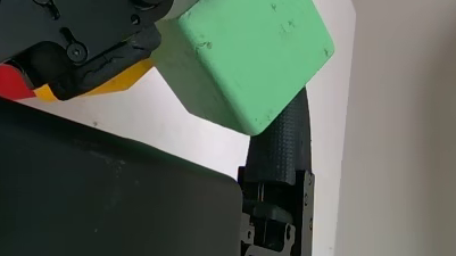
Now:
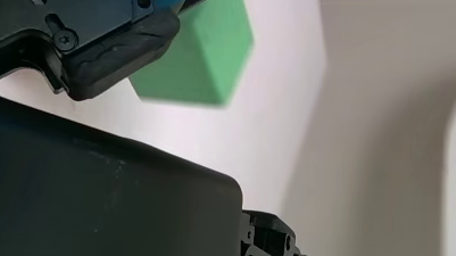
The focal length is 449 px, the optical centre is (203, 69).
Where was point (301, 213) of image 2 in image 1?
[367, 171]
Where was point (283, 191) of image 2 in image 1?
[343, 153]
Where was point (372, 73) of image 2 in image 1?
[407, 11]
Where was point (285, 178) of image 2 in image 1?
[342, 139]
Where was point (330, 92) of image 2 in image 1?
[367, 41]
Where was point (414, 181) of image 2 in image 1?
out of view
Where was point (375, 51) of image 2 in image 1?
out of view
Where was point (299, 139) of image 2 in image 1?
[347, 96]
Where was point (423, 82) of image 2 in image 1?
out of view
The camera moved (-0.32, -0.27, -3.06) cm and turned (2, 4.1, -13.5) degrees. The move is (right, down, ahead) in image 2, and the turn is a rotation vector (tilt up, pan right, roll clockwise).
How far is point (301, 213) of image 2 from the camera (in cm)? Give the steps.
Same point in image 1: (367, 171)
Lens distortion: small
Without the rotation = (367, 171) rotated by (-2, -4.1, 13.5) degrees = (304, 217)
Parallax in y = 217 - 213 = 4 px, too small to triangulate
Depth: about 92.7 cm
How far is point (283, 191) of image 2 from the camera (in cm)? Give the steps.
Same point in image 1: (343, 153)
Lens distortion: small
Without the rotation = (343, 153) rotated by (-2, -4.1, 13.5) degrees = (285, 194)
Parallax in y = 194 - 191 = 3 px, too small to triangulate
Depth: about 83.0 cm
